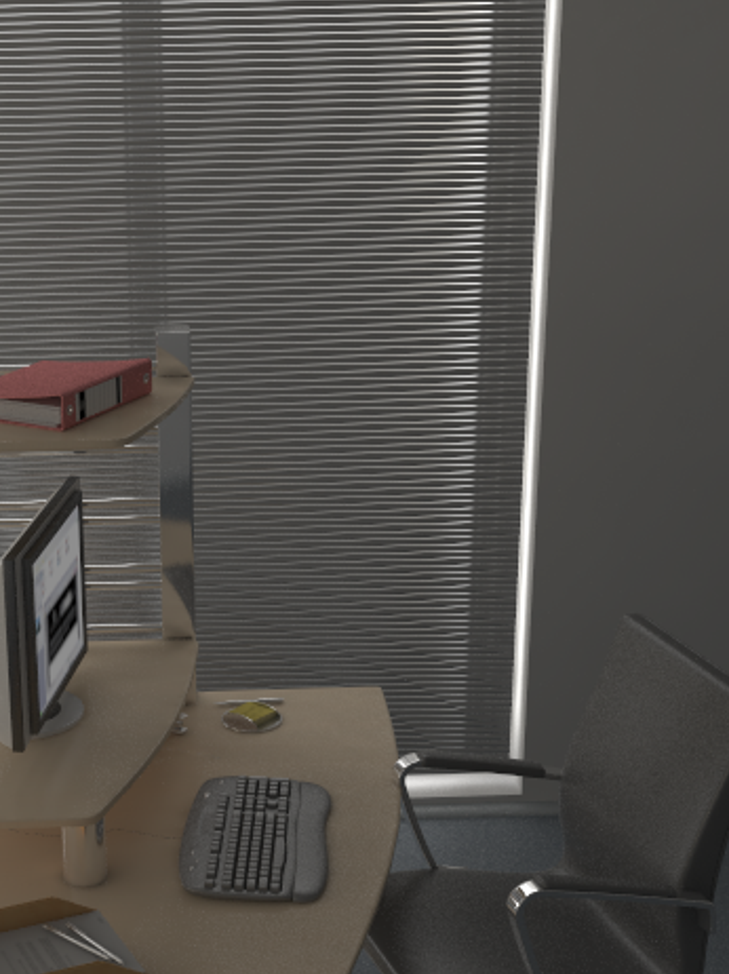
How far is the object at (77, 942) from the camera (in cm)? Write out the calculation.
Edge pixels: (54, 922), (118, 964)
Physical size ≈ 12.4 cm
Apparent size = √((118 - 54)² + (964 - 922)²) = 77 px
Focal length ≈ 1870 px
Depth = focal length · physical size / apparent size = 1870 · 12.4 / 77 = 301.1 cm
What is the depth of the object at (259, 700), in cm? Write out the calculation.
Edge pixels: (219, 704), (284, 704)
Physical size ≈ 14.2 cm
Apparent size = 284 - 219 = 65 px
Depth = focal length · physical size / apparent size = 1870 · 14.2 / 65 = 408.5 cm
